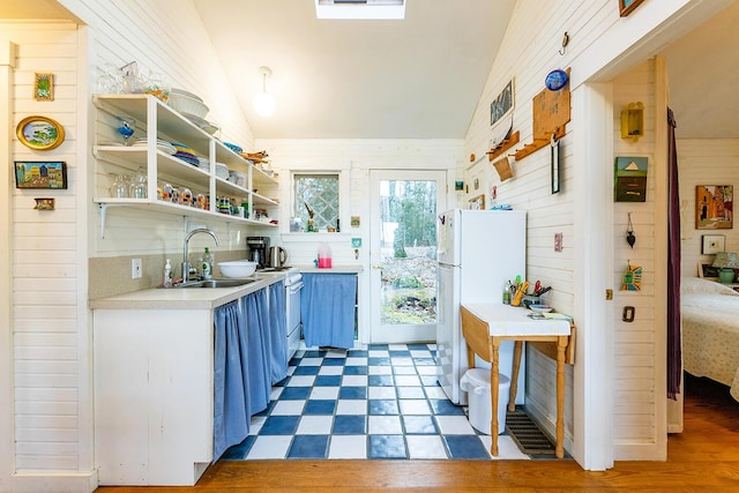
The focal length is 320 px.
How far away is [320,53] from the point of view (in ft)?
9.57

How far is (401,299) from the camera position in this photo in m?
3.92

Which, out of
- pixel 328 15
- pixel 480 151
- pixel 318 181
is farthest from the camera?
pixel 318 181

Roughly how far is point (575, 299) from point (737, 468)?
122 cm

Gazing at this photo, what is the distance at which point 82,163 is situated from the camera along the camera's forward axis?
61.5 inches

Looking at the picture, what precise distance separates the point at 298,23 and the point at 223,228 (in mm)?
1893

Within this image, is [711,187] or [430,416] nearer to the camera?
[430,416]

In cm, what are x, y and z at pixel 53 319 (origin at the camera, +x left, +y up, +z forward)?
(154, -35, 157)

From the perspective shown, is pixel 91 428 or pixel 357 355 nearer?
pixel 91 428

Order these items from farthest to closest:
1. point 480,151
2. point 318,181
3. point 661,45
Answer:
point 318,181 → point 480,151 → point 661,45

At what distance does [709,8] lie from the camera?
3.71ft

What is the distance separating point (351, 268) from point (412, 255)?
0.80m

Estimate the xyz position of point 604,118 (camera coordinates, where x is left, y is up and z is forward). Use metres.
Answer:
(-1.24, 0.67, 1.70)

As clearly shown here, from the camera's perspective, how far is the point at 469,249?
92.3 inches

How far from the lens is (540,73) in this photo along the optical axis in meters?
2.19

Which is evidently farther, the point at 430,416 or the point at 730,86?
the point at 730,86

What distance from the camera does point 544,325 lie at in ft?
5.91

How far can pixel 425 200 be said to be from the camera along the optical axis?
3.93 metres

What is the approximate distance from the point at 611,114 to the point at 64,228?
2828 millimetres

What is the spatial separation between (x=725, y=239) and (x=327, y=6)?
4.80 metres

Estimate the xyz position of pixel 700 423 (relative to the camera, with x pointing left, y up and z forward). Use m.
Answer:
(-2.22, -1.19, 2.17)

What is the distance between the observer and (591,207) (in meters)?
1.71

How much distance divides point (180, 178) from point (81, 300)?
3.52ft
